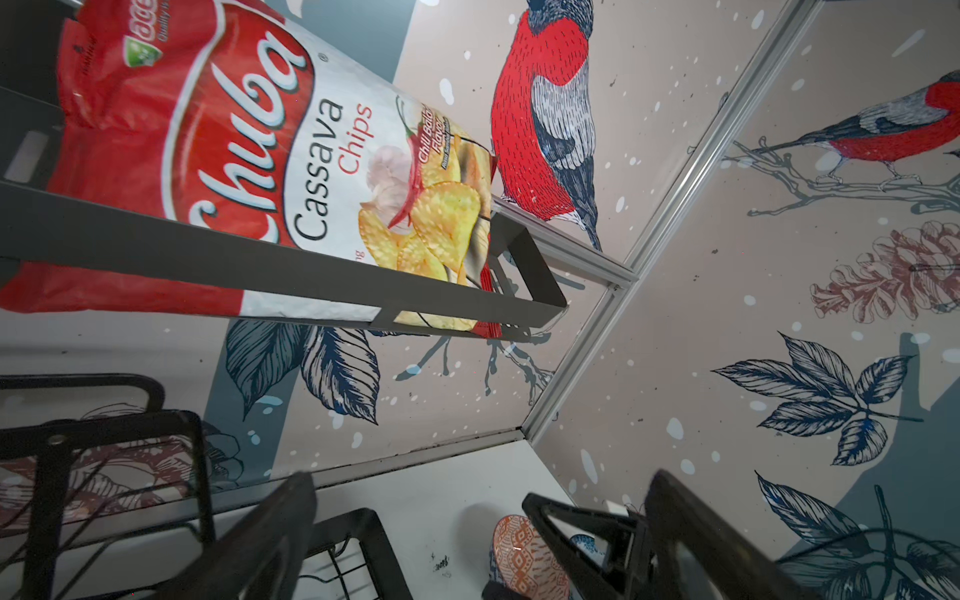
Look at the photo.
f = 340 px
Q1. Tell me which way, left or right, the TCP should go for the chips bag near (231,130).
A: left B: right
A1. A

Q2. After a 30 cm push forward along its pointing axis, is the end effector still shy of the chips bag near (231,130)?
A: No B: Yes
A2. A

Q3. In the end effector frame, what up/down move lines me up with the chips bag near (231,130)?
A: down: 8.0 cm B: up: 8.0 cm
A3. B

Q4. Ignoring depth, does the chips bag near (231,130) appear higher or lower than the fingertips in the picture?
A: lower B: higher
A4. B

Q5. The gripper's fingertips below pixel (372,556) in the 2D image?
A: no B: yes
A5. A

